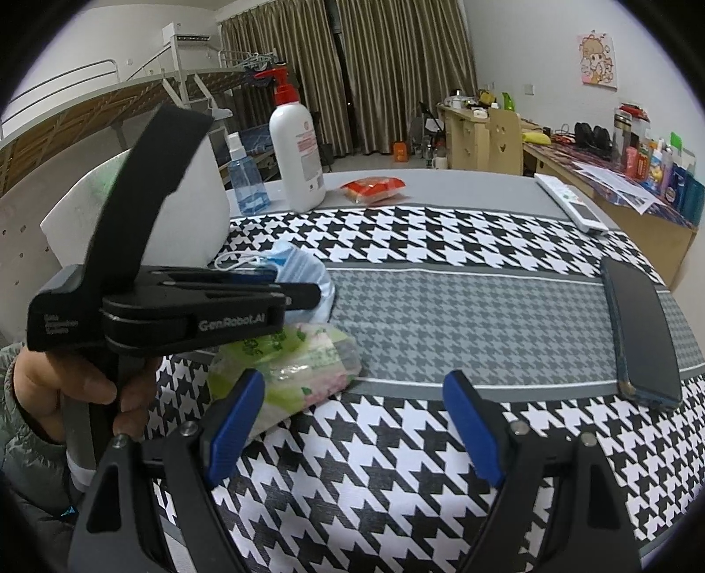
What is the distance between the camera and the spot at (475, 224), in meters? approximately 0.266 metres
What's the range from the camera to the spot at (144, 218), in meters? approximately 0.073 metres
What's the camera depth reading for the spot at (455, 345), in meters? approximately 0.161 metres
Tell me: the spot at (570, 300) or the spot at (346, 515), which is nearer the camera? the spot at (346, 515)
